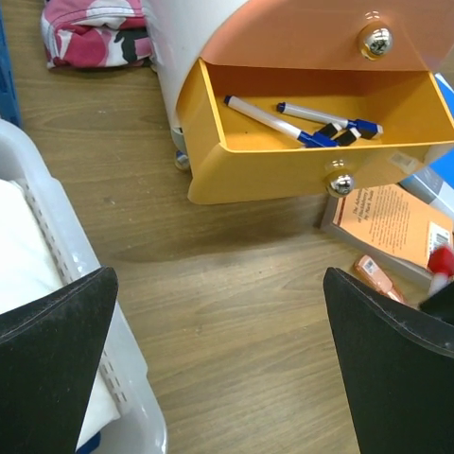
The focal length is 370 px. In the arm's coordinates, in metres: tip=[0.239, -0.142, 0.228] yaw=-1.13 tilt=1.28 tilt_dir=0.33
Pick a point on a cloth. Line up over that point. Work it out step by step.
Cloth: at (88, 33)
Where the gripper would land: (143, 334)
Gap right in the image ≈ -0.090 m
Gap up in the image ≈ 0.295 m
Image right, in the arm's axes = (cos(yaw), sin(yaw)) = (cos(-1.13), sin(-1.13)) = (0.427, -0.904)
Image up, in the arm's axes = (-sin(yaw), cos(yaw)) = (0.904, 0.427)
Move = gap right · image right + gap up · image up = -0.090 · (0.427, -0.904) + 0.295 · (0.904, 0.427) = (0.228, 0.207) m
Target = tip + move = (0.239, -0.142) + (0.228, 0.207) = (0.467, 0.065) m
Length of the move = √(0.228² + 0.207²) = 0.308 m
Lined up already (within 0.02 m)? 0.308 ≥ 0.02, so no
